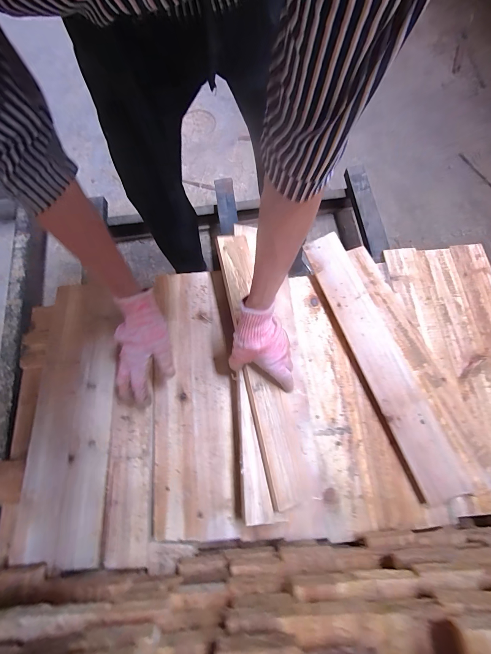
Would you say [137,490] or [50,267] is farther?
[50,267]

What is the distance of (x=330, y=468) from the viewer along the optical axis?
484mm

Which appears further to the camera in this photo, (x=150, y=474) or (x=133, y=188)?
(x=133, y=188)

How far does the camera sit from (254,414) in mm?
473

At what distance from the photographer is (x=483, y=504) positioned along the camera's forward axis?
0.46 metres

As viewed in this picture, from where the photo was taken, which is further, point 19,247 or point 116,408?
point 19,247

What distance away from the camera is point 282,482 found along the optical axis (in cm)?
43.4

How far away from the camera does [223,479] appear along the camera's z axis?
19.07 inches

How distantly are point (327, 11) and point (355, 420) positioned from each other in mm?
518

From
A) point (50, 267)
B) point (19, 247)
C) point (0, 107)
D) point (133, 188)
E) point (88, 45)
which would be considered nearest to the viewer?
point (0, 107)

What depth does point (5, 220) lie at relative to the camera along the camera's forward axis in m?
1.08

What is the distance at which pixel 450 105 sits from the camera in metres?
1.25

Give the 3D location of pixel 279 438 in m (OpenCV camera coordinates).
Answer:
(0.055, 0.183, 0.454)

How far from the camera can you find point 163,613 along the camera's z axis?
0.31 metres

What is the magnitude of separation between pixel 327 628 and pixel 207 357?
1.289ft

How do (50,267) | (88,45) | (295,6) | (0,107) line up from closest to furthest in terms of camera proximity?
1. (295,6)
2. (0,107)
3. (88,45)
4. (50,267)

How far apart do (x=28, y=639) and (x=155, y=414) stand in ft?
0.95

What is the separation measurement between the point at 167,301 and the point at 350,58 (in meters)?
0.48

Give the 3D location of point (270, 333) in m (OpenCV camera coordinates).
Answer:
(0.039, 0.010, 0.436)

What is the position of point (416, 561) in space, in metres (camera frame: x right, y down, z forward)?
(0.206, 0.282, 0.333)

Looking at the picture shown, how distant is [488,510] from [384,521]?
17.6 centimetres

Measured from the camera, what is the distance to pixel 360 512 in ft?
1.51

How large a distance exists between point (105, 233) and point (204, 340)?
0.850ft
